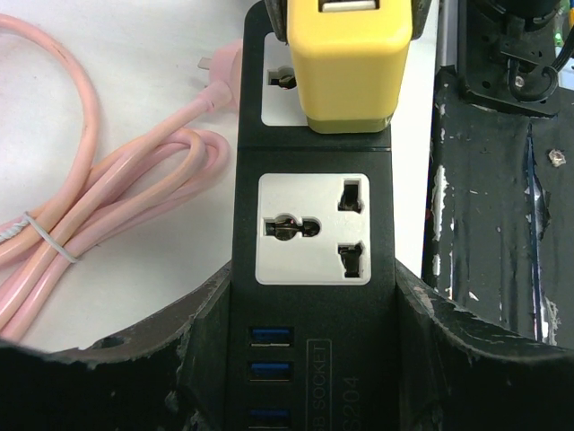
(1) Would an on-camera flash light the socket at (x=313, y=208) less strongly than the yellow plug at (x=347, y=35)?
Solution: Yes
(2) Picture a shutter sliding down over the image from the top. Which gets covered first: the socket or the yellow plug?
Solution: The yellow plug
(3) If a depth map placed the yellow plug at the distance where the socket really is, would the mapped distance for the yellow plug be too high or too low?
Solution: Too high
(4) Trimming the picture strip by strip from its bottom, does the yellow plug survive longer than the socket?
Solution: Yes
